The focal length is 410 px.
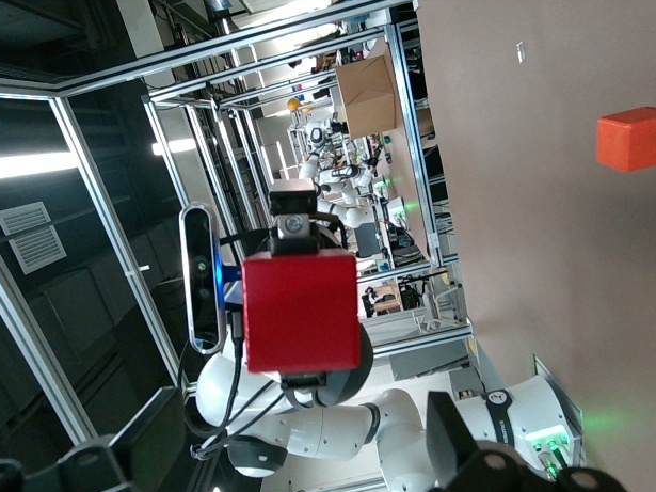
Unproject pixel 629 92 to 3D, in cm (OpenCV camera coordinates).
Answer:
(33.1, -16.9, 44.3)

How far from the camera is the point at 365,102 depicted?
210.7 centimetres

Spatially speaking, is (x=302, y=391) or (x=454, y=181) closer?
(x=302, y=391)

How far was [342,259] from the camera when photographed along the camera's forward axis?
0.777 feet

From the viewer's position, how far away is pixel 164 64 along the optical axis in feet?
4.485

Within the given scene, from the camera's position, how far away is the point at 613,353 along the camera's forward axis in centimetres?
59.5

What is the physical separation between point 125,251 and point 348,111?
128.1cm

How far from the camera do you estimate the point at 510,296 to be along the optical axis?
1003 mm

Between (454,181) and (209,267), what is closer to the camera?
(209,267)

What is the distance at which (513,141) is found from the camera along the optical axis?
2.538 feet

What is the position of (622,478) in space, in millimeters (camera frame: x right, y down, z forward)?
(479, 379, 655)

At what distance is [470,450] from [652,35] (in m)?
0.476

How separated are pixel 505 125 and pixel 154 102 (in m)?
1.918

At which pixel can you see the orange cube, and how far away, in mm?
(637, 138), 394 mm

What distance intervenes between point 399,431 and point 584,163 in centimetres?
58.3

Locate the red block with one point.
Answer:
[301, 312]

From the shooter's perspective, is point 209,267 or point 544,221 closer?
point 209,267

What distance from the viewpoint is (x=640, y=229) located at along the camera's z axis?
1.562 ft

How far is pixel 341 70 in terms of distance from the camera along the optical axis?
6.935ft
